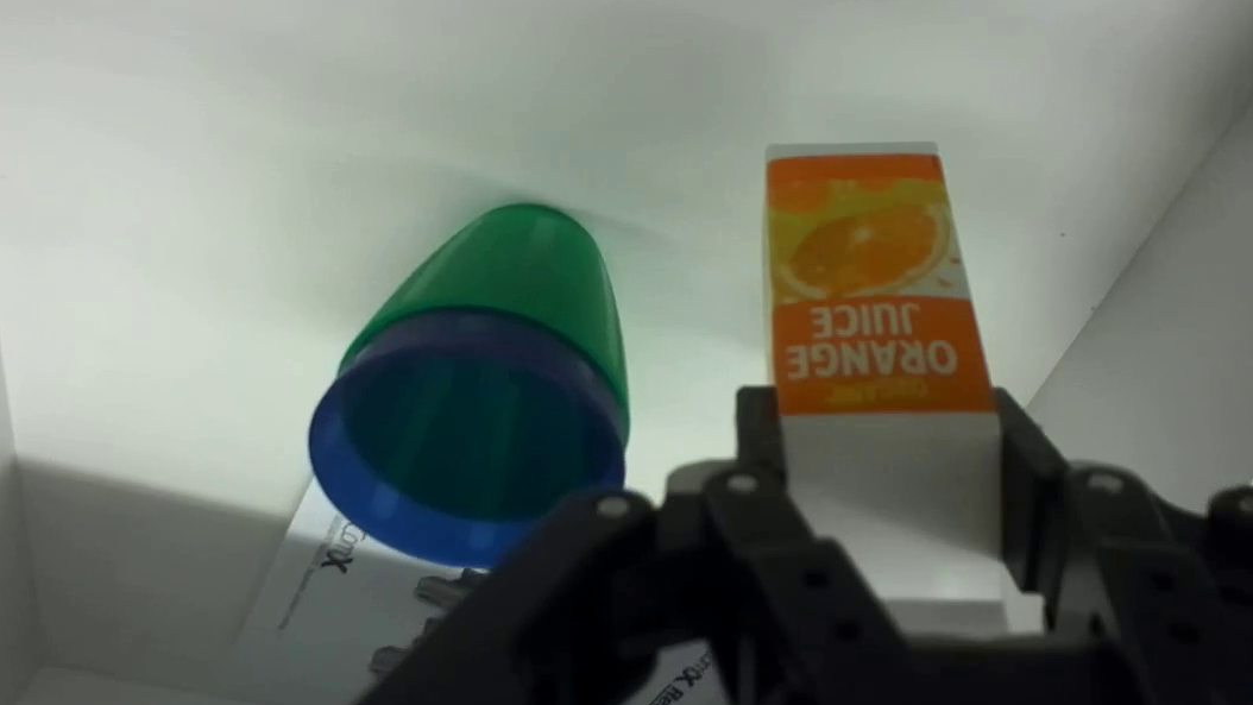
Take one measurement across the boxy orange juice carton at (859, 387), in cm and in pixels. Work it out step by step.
Real size ≈ 3.9 cm
Edges: (778, 400), (985, 369)
Size in pixels = √((985 - 778)² + (400 - 369)²) = 209 px
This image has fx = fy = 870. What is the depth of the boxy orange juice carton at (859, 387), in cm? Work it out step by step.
Depth = focal length × real size / size in pixels = 870 × 3.9 / 209 = 16.2 cm
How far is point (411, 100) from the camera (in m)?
0.263
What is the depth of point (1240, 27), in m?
0.243
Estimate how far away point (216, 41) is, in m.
0.254
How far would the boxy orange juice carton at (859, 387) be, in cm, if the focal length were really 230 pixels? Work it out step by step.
Depth = focal length × real size / size in pixels = 230 × 3.9 / 209 = 4.3 cm
